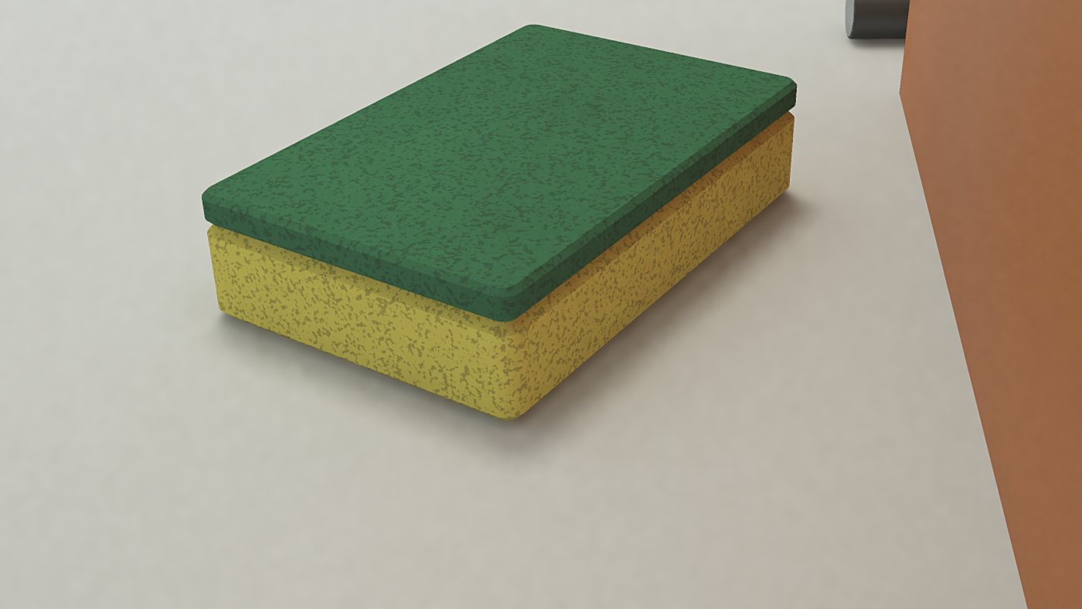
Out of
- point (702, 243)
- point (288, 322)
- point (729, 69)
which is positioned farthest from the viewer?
point (729, 69)

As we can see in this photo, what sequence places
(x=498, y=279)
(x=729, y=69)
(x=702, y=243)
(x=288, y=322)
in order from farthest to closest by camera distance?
(x=729, y=69)
(x=702, y=243)
(x=288, y=322)
(x=498, y=279)

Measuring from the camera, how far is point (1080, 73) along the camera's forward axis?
17.1 cm

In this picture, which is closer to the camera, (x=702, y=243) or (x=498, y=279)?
(x=498, y=279)

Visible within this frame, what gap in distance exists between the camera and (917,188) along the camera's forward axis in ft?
0.967

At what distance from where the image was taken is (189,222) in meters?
0.288

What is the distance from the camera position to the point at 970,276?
0.778ft

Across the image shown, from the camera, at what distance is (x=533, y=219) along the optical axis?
231 mm

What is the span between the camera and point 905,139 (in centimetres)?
31.6

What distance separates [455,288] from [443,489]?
0.100 ft

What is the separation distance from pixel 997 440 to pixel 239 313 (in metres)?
0.129

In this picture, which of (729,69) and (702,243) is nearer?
(702,243)

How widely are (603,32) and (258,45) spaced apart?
93 mm

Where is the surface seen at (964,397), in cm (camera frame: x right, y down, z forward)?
(6.9, 1.5, 22.8)

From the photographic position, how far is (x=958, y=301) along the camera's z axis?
247 mm

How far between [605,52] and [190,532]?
14.3 centimetres

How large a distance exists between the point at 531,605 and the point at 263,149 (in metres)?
0.163

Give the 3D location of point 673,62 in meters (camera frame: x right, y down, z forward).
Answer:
(0.027, -0.050, 0.291)

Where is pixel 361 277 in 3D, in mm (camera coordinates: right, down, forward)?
(-29, -4, 229)

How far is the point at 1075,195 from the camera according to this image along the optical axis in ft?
0.562

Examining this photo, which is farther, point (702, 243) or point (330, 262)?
point (702, 243)

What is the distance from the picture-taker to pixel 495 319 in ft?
0.701

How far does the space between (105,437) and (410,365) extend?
0.050m
